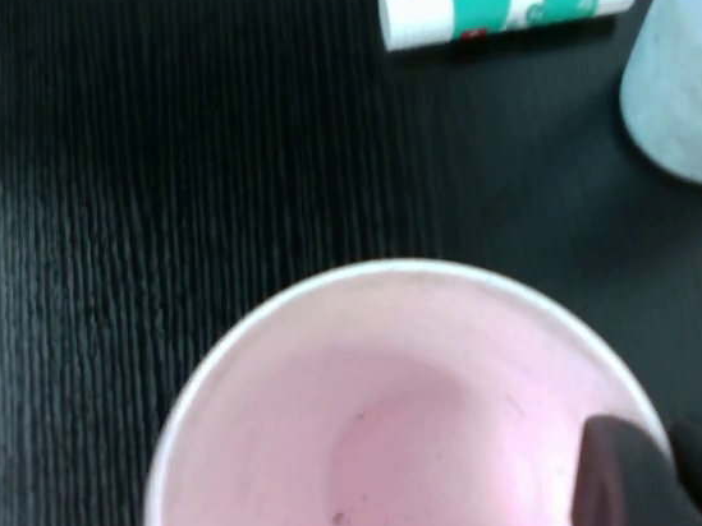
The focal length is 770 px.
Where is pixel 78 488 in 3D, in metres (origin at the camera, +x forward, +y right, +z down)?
(0.236, -0.083, 0.069)

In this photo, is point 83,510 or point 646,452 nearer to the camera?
point 646,452

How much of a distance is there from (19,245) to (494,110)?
0.17 meters

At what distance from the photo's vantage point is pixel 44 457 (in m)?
0.24

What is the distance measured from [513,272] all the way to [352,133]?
0.07 metres

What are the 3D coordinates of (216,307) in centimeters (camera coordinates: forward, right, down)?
(24.8, -4.3, 1.4)

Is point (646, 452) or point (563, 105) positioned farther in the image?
point (563, 105)

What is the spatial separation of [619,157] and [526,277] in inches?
2.08

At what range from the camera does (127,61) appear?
0.880ft

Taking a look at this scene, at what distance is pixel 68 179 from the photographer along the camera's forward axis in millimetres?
258

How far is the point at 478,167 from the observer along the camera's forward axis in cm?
26.2

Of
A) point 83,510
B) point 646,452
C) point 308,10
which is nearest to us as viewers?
point 646,452

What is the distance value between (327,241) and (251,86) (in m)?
0.06

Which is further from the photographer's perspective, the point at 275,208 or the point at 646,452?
the point at 275,208

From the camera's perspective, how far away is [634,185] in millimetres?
263

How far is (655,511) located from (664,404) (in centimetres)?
17.3

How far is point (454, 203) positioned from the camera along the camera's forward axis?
25.9cm

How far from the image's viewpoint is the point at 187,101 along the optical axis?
26.5 cm

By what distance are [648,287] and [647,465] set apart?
0.17 meters

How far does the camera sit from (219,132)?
0.861 ft

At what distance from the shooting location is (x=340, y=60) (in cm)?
27.0

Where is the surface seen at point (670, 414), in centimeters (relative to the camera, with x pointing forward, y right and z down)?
(24.6, 10.0, 4.7)

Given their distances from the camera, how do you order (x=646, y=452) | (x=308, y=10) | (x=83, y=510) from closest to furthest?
(x=646, y=452) < (x=83, y=510) < (x=308, y=10)
